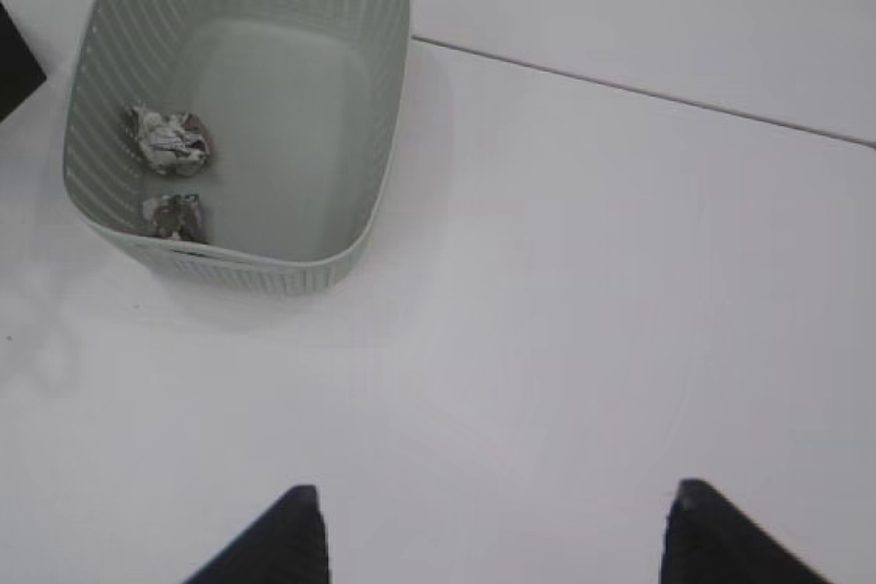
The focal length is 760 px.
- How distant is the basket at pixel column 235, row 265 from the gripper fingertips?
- That's about 294 mm.
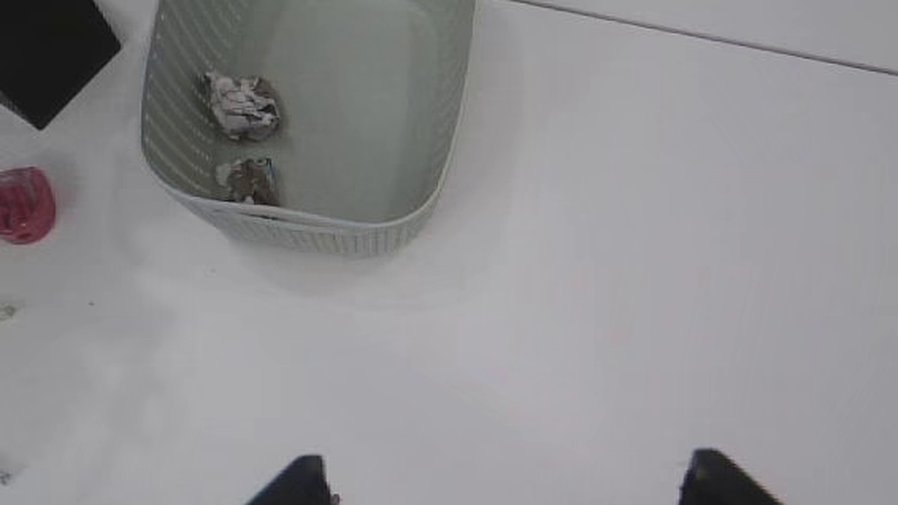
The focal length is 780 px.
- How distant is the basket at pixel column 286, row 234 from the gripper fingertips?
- That's about 312 mm.
